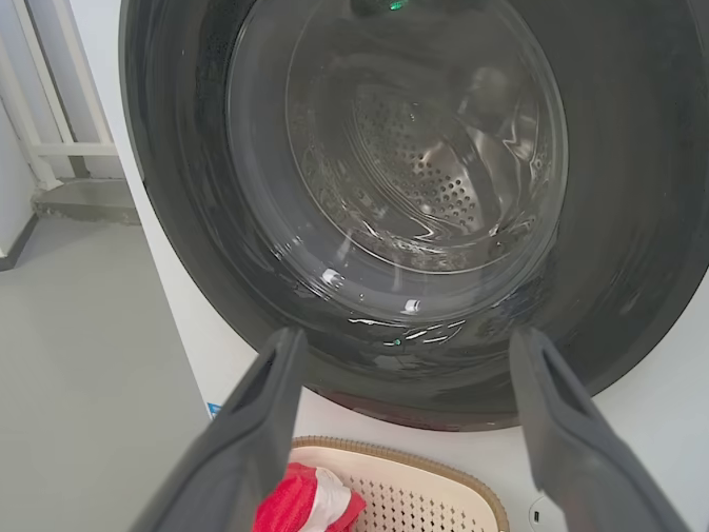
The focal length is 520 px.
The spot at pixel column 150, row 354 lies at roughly 95.6 cm from the camera.
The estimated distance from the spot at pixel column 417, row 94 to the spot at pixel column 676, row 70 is 18.7 cm.
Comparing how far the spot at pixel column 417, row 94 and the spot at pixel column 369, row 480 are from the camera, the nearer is the spot at pixel column 417, row 94.
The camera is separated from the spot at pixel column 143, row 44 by 40.2 cm.
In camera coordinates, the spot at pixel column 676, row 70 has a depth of 24.6 cm.
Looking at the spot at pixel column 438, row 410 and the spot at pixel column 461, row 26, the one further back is the spot at pixel column 438, row 410.
